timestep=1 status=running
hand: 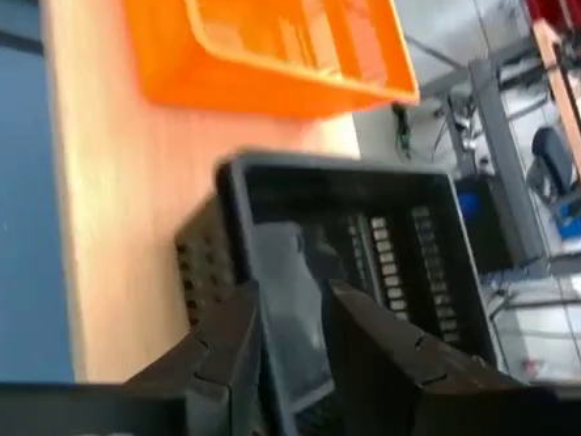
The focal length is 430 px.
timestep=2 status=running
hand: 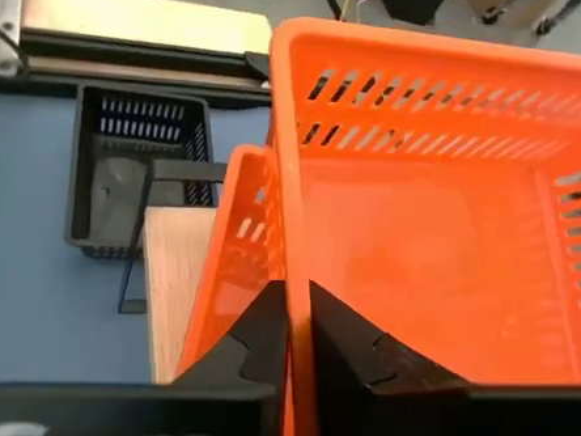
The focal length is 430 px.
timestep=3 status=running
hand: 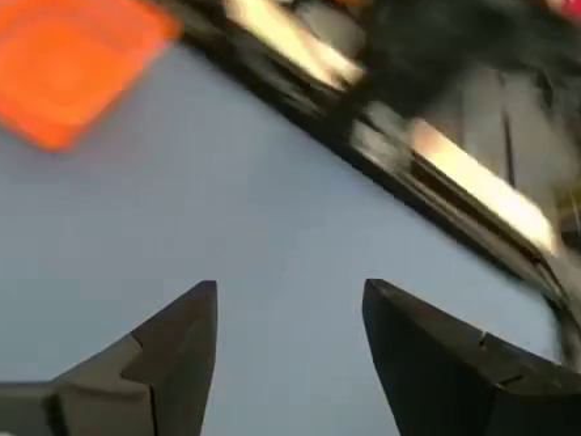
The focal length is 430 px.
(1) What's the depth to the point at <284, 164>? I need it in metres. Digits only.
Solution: 0.445
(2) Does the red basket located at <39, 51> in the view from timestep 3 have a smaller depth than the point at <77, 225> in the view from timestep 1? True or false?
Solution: false
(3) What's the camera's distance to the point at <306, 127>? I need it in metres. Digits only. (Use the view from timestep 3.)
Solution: 0.488
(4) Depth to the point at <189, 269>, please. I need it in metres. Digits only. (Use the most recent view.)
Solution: 0.328
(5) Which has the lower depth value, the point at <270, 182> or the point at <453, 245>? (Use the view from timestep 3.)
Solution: point at <270, 182>
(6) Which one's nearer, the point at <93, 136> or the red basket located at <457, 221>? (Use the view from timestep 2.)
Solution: red basket located at <457, 221>
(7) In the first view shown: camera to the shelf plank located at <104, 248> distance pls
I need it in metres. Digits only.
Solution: 0.151
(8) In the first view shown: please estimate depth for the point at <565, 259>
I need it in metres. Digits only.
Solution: 2.246
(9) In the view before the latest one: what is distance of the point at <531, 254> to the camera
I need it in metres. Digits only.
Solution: 0.211
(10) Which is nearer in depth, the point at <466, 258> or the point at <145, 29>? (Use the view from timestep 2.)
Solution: point at <466, 258>
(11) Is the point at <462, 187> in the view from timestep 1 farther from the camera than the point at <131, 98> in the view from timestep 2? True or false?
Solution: true
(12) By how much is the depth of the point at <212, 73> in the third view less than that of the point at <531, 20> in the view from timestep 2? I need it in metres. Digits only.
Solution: 2.645
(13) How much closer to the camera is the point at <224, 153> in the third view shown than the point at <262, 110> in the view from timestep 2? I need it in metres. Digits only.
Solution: 0.077
